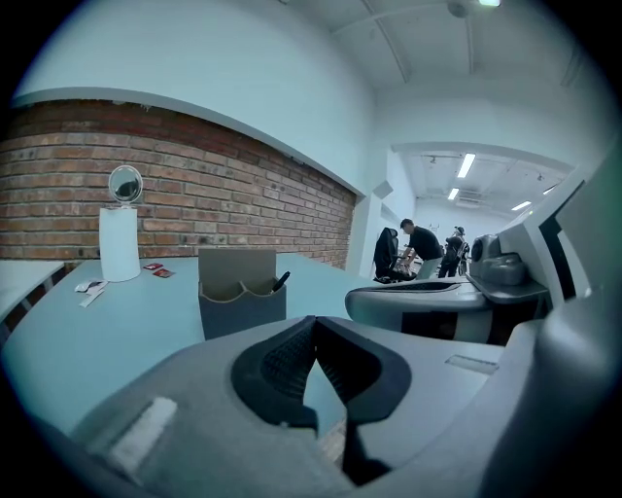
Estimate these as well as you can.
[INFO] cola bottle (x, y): can't see any cola bottle
[INFO] pixel (179, 272) depth estimate: 41.0 cm
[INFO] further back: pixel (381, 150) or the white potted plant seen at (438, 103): not in view
[INFO] holder (x, y): (241, 298)
[INFO] camera-to-pixel (338, 330) distance: 8.3 cm
